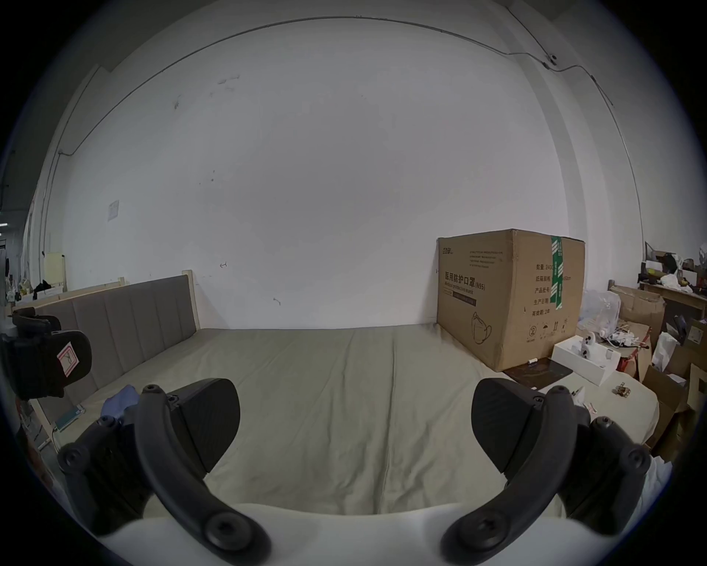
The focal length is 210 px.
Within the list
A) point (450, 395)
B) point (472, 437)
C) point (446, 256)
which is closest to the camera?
point (472, 437)

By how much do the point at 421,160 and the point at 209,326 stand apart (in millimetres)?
1651

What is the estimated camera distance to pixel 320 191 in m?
1.056

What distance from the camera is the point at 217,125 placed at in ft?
3.089

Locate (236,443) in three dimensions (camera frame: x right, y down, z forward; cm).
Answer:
(-26.8, 36.7, 33.7)

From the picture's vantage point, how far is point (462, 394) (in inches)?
19.86

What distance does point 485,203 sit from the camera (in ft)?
3.603

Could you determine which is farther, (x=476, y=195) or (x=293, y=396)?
(x=476, y=195)

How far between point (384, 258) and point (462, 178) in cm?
71.3

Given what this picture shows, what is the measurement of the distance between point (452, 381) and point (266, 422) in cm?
56.3

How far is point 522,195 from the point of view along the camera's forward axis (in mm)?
1097

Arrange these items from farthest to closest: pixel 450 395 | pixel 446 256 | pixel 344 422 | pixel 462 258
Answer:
pixel 446 256 > pixel 462 258 > pixel 450 395 > pixel 344 422

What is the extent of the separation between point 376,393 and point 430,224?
0.935m

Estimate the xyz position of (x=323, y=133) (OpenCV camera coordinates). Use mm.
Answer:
(-172, -867, 1005)

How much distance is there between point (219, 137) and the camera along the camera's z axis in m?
0.960

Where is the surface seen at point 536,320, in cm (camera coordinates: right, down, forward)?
(66.2, 13.2, 56.1)

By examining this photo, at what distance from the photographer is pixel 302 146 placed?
3.316 ft

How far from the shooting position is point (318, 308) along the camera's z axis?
1142mm

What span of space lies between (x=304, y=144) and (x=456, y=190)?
93.1cm

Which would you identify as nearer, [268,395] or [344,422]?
[344,422]

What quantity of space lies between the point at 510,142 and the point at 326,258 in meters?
1.606

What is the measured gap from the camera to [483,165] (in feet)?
3.473

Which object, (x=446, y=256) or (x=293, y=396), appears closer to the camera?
(x=293, y=396)
